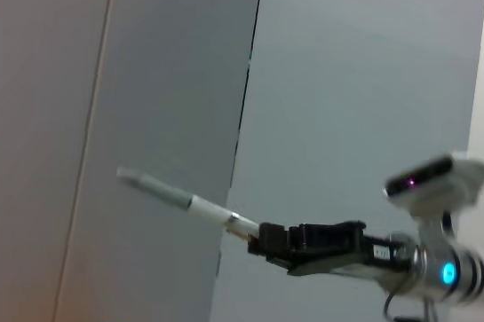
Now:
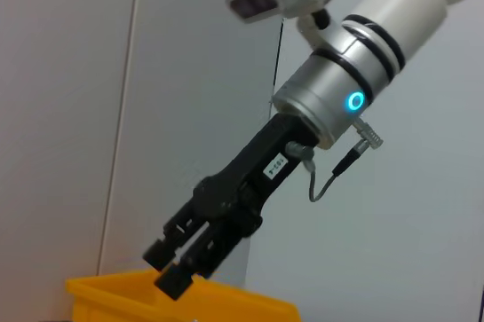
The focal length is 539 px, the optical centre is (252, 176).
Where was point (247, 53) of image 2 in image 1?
[213, 105]
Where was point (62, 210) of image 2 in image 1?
[15, 272]
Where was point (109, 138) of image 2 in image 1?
[69, 195]
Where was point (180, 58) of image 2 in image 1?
[146, 112]
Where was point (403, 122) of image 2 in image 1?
[366, 176]
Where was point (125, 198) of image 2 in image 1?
[84, 256]
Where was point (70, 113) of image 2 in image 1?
[29, 171]
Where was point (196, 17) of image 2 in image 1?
[163, 71]
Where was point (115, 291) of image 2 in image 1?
out of view
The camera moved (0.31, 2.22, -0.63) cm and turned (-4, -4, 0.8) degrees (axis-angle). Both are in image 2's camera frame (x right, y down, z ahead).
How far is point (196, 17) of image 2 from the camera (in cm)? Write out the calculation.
Match in image 1: (163, 71)
Lens distortion: small
With the camera's turn undone = (163, 71) rotated by (4, 4, -0.8) degrees = (198, 33)
Parallax in y = 33 − 17 = 16 px
Pixels from centre = 33 − 176 = -143 px
Depth = (focal length × move down − pixels from centre × move ahead) ÷ parallax = (539 × 2.22 − (-143) × (-0.63)) ÷ 16 = (1196.58 − 90.09) ÷ 16 = 1106.49 ÷ 16 = 69.2 cm
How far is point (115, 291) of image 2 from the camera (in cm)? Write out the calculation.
Match in image 1: out of view, so can't triangulate
Depth ≈ 57.5 cm
